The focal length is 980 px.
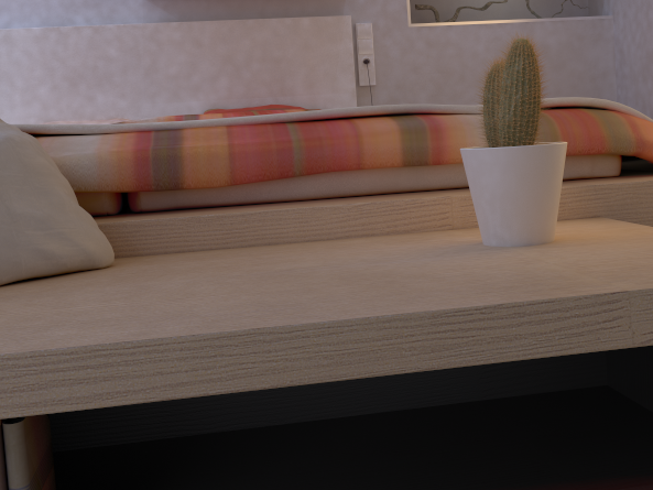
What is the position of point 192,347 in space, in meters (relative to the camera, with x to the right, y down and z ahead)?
(-0.11, 0.09, 0.84)

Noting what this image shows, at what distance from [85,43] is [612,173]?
10.1ft

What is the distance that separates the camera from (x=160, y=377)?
0.84 meters

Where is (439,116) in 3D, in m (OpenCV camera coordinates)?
(0.20, -0.23, 1.70)

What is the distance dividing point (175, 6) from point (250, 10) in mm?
330

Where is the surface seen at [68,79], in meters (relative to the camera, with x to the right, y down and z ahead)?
(-1.10, -0.71, 4.25)

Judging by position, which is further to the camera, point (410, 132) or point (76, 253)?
point (410, 132)

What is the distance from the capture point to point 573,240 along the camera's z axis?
50.5 inches

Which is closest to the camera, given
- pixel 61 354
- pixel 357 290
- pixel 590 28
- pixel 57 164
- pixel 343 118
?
pixel 61 354

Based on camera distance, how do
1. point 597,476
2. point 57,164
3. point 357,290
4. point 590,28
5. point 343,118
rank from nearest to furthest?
1. point 357,290
2. point 597,476
3. point 57,164
4. point 343,118
5. point 590,28

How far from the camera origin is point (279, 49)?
4.35 m

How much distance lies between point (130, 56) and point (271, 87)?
2.03ft

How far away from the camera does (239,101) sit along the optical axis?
4.35 metres

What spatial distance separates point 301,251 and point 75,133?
0.51 m

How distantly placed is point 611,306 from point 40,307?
59cm

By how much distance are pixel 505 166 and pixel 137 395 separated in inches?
23.6

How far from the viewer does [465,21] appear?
4845 mm

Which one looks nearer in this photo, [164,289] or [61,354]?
[61,354]

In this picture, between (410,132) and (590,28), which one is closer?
(410,132)

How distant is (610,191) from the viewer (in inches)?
61.1

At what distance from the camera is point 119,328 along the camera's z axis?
898mm

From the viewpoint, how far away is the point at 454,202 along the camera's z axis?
152cm

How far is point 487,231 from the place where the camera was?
129 cm
